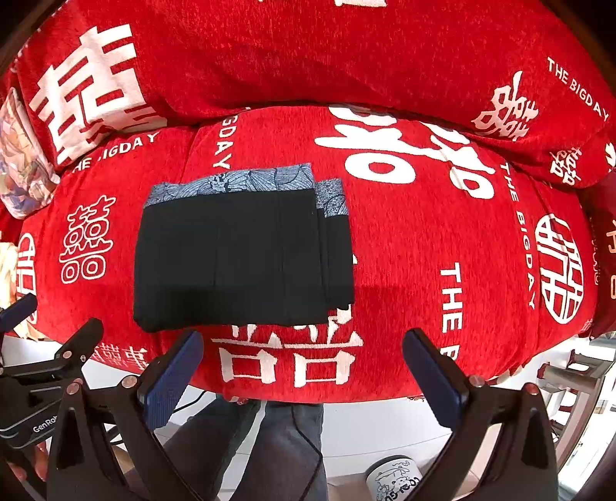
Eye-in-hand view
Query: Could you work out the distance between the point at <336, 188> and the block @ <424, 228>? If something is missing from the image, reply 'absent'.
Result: absent
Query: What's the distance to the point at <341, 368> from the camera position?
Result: Around 0.299 m.
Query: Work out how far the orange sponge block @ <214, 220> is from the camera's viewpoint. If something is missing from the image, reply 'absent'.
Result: absent
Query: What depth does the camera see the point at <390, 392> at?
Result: That's 0.298 m.
